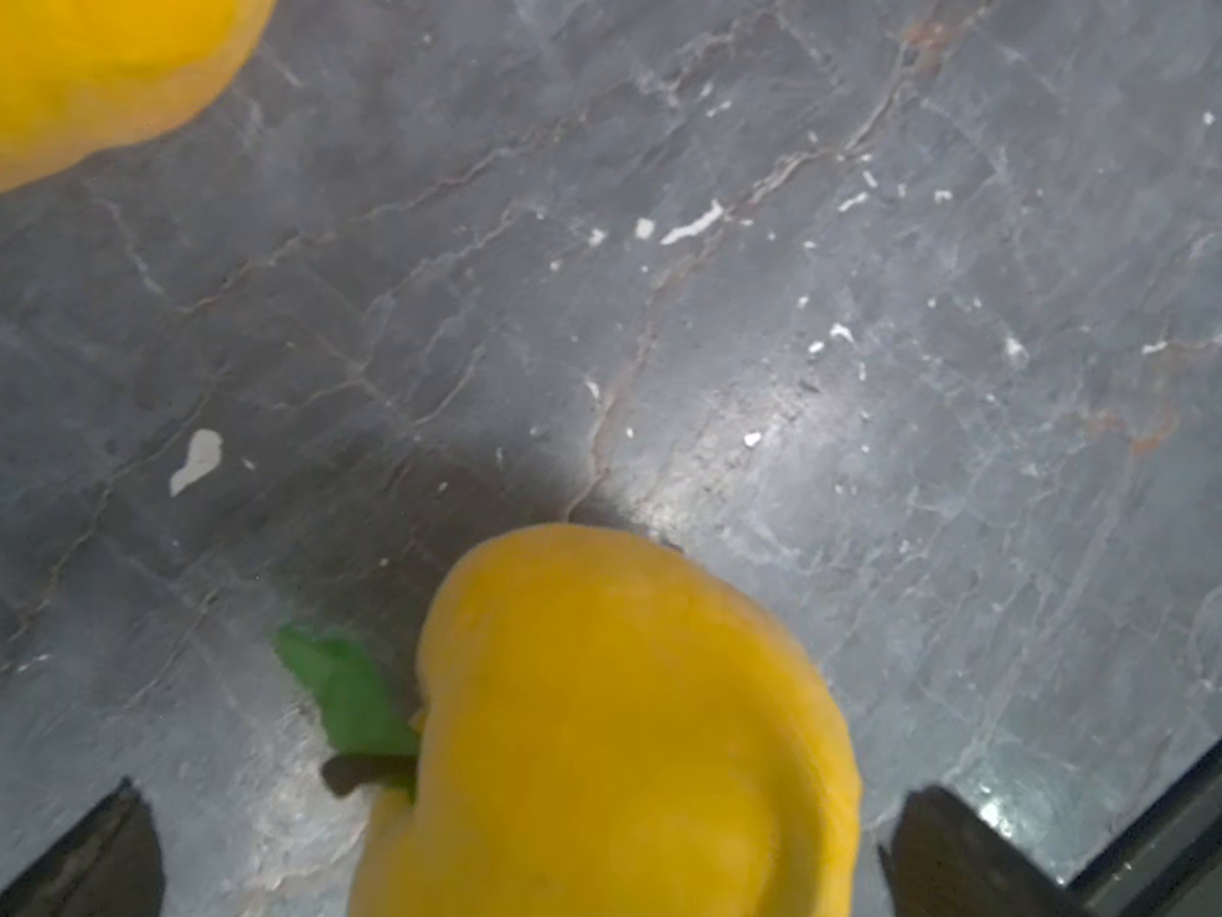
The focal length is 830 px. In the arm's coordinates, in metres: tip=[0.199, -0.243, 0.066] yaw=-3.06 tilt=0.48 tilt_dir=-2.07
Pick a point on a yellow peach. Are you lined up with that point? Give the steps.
Yellow peach: at (607, 839)
Spot straight below the gripper: (522, 827)
Error right in the picture ≈ 0.008 m
Error up in the picture ≈ 0.000 m
Picture right, in the arm's axes = (cos(yaw), sin(yaw)) = (cos(-3.06), sin(-3.06)) = (-0.997, -0.082)
Picture up, in the arm's axes = (-sin(yaw), cos(yaw)) = (0.082, -0.997)
Move = error right * picture right + error up * picture up = 0.008 * (-0.997, -0.082) + 0.000 * (0.082, -0.997) = (-0.008, -0.001) m
Target = tip + move = (0.199, -0.243) + (-0.008, -0.001) = (0.191, -0.244) m
Length of the move = sqrt((-0.008)^2 + (-0.001)^2) = 0.008 m
Lined up (within 0.02 m)? 0.008 < 0.02, so yes
